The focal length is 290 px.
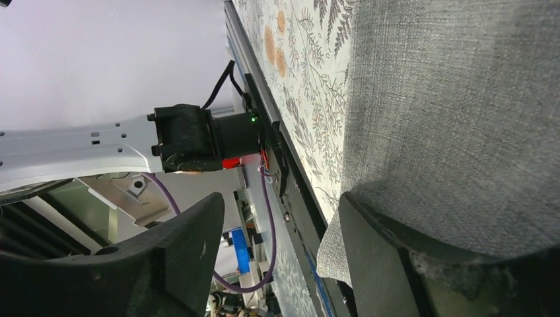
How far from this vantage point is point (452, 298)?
5.3 centimetres

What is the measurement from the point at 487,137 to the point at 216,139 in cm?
34.2

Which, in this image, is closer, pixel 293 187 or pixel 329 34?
pixel 329 34

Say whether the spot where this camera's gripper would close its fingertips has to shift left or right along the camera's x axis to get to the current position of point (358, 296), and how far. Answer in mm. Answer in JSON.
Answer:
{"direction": "right", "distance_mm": 30}

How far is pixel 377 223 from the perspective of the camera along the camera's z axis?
0.096 m

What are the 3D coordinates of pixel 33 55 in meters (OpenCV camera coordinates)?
(-0.459, -0.195, 0.520)

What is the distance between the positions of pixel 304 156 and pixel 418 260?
0.218 meters

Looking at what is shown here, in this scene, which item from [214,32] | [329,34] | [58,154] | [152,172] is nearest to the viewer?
[329,34]

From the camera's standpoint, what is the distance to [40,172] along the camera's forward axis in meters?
0.311

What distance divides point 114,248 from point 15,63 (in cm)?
66.1

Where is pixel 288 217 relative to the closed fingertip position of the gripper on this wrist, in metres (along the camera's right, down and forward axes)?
(0.009, 0.055, 0.229)

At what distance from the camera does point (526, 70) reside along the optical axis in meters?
0.074

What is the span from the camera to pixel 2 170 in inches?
11.59

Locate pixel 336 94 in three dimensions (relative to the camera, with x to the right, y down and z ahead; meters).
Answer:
(0.035, -0.044, 0.186)

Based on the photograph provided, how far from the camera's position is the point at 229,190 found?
2.396 metres

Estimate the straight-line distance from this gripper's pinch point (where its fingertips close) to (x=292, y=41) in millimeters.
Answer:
153

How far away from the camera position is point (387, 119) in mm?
121

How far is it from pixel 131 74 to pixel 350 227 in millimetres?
643

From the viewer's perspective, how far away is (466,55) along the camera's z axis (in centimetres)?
8.7

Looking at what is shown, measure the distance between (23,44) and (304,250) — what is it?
0.600 metres

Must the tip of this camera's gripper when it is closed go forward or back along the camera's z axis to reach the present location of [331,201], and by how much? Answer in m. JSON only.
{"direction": "forward", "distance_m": 0.086}

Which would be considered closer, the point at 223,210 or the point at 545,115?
the point at 545,115

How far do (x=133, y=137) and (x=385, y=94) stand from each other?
1.036 feet

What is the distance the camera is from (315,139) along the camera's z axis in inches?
9.38

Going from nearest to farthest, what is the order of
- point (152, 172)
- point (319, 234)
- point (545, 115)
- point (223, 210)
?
point (545, 115) → point (223, 210) → point (319, 234) → point (152, 172)

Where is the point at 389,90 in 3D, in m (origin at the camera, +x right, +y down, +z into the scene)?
(0.044, -0.029, 0.117)
